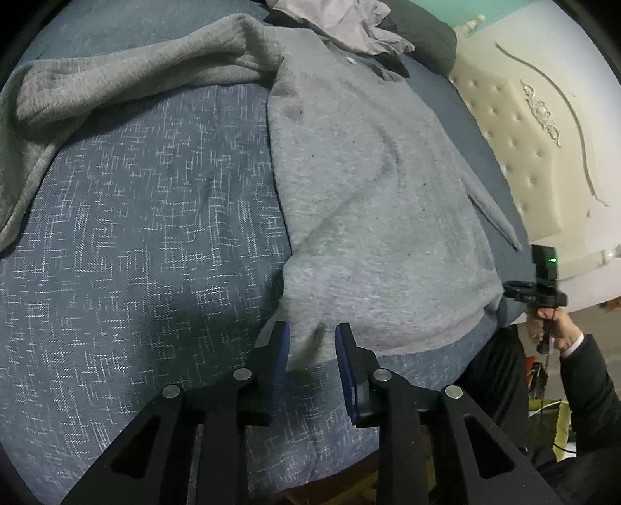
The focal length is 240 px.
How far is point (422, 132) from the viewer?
40.4 centimetres

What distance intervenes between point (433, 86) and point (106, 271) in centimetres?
111.7

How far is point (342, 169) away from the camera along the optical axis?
239 mm

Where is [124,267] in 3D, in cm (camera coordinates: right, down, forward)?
(-12.4, 0.3, 12.6)

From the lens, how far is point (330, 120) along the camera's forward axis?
0.26 meters

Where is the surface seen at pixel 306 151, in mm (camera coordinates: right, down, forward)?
(-3, -110, 219)

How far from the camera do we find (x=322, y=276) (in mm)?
173

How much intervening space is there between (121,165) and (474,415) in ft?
0.82

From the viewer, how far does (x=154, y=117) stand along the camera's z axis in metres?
0.15

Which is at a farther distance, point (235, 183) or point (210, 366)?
point (235, 183)

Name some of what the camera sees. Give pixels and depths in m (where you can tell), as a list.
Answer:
- dark pillow [422, 35]
- grey sweater [372, 217]: 0.239 m
- tufted cream headboard [516, 128]
- lilac garment [349, 19]

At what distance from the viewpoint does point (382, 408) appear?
66 mm

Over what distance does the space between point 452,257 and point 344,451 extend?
0.945ft

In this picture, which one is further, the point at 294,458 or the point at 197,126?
the point at 197,126

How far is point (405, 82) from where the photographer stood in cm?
42.2

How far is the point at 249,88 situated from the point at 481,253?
18.30 inches

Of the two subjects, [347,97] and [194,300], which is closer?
[194,300]

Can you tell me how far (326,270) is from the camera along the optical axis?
0.581 ft
